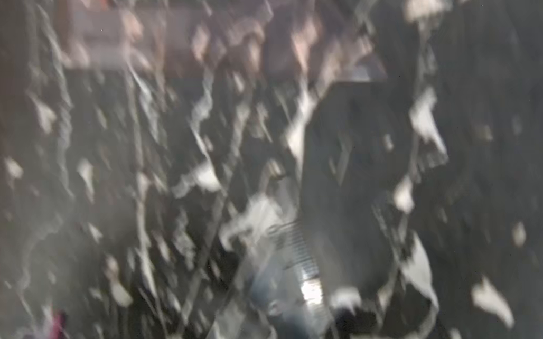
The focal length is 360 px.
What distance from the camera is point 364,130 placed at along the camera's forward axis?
0.237 feet

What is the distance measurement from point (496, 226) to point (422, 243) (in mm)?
15

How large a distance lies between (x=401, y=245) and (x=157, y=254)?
0.063 meters

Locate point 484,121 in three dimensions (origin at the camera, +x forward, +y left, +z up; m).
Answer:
(0.062, -0.041, 0.009)

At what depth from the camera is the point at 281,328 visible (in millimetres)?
88

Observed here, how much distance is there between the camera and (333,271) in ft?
0.262

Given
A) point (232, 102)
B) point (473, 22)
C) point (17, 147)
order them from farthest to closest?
point (17, 147) > point (232, 102) > point (473, 22)

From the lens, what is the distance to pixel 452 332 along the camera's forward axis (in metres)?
0.071

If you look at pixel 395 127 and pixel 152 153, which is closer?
pixel 395 127

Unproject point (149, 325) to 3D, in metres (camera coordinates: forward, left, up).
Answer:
(0.105, 0.032, -0.040)

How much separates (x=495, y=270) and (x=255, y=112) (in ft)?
0.198

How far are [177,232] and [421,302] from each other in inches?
2.43

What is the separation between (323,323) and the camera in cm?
8.3

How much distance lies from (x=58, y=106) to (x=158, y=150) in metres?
0.029

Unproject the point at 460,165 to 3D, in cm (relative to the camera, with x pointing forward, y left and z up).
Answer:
(6.5, -3.8, 0.1)

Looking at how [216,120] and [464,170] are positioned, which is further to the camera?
[216,120]

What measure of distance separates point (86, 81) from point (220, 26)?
3.8 cm

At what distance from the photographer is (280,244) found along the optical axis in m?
0.084

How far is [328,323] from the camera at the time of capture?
0.082 metres

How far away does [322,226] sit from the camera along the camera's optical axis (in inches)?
3.13

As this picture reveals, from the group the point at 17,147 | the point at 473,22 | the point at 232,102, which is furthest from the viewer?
the point at 17,147

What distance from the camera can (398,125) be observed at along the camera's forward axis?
6.9cm

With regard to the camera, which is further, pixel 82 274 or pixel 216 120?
pixel 82 274
